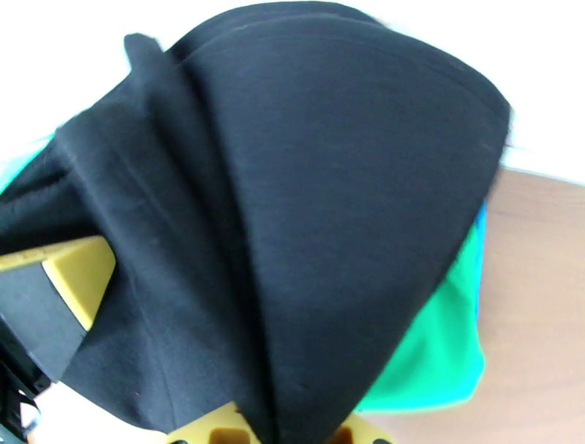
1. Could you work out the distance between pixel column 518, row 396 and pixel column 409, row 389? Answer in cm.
approximately 12.1 centimetres
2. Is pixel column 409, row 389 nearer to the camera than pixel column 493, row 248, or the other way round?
pixel column 409, row 389
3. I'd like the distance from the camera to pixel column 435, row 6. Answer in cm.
approximately 12.2 centimetres
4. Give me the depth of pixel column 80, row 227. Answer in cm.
approximately 12.4 centimetres
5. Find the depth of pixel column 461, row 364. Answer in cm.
approximately 13.6 centimetres
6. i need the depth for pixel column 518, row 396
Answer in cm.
approximately 15.7 centimetres
